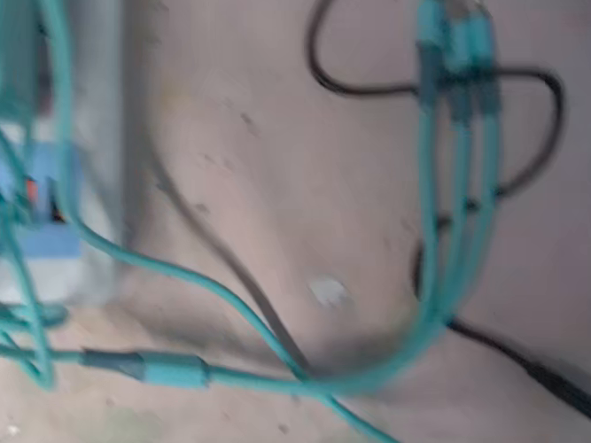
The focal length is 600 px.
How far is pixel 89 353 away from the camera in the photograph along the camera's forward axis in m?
0.203

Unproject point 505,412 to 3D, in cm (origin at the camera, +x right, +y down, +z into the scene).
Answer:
(6.5, 6.0, 24.6)

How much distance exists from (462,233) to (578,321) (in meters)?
0.047

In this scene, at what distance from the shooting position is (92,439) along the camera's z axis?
0.697ft

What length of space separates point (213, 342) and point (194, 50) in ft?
0.319

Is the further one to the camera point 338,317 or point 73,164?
point 338,317

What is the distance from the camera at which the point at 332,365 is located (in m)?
0.230

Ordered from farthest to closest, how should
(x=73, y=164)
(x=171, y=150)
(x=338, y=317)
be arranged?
(x=338, y=317) → (x=171, y=150) → (x=73, y=164)

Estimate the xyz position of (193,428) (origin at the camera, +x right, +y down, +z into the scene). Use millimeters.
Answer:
(-38, 69, 221)

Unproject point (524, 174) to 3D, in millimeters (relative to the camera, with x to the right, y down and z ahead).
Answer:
(71, -16, 239)

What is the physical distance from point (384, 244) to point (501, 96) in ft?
0.199

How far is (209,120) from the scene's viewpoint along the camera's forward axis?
0.211m

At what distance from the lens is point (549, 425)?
25.0 centimetres

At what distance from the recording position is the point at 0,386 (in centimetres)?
20.2

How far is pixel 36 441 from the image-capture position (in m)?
0.208

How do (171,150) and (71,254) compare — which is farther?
(171,150)

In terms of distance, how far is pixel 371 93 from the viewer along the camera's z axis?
22.3 centimetres

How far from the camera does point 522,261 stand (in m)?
0.242

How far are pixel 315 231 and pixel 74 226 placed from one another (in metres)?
0.087

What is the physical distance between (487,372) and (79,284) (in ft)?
0.473

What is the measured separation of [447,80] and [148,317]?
0.417 ft

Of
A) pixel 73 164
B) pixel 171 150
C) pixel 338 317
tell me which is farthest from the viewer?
pixel 338 317
